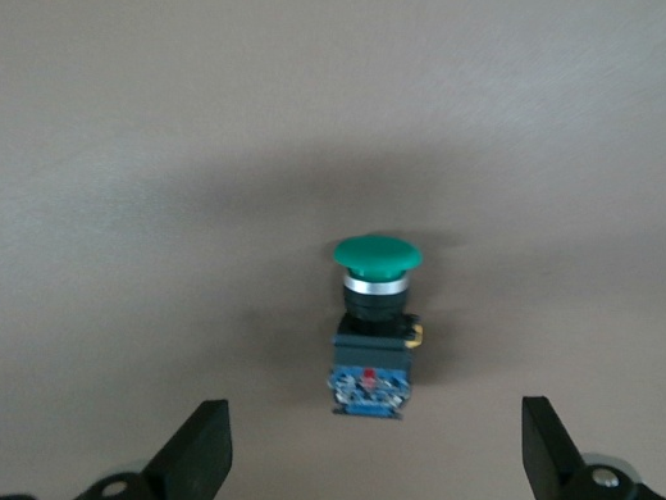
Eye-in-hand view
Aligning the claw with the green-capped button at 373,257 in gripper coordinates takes 0.4 cm left and 4.0 cm up.
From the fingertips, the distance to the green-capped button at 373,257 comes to 7.0 cm.
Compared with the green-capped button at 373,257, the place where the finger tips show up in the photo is lower.
